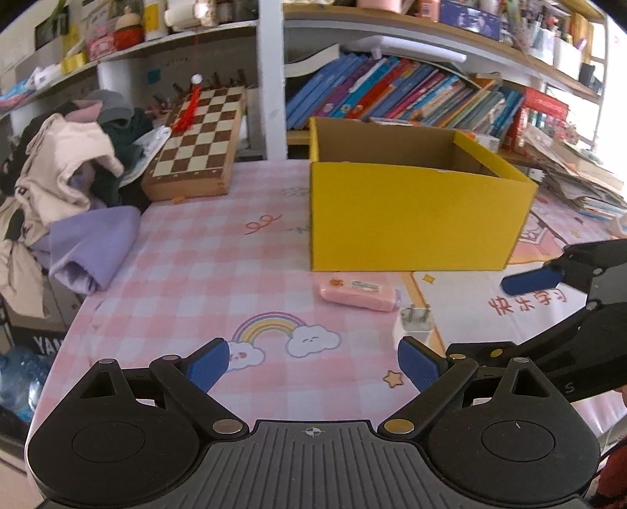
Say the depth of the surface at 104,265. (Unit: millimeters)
Roughly 271 millimeters.
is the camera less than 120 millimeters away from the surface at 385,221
No.
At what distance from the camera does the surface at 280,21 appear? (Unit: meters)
Roughly 0.384 meters.
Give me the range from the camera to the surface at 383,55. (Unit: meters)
Roughly 0.508 meters.
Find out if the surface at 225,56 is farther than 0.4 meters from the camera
Yes.
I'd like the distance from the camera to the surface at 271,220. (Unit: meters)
Roughly 0.382 meters.
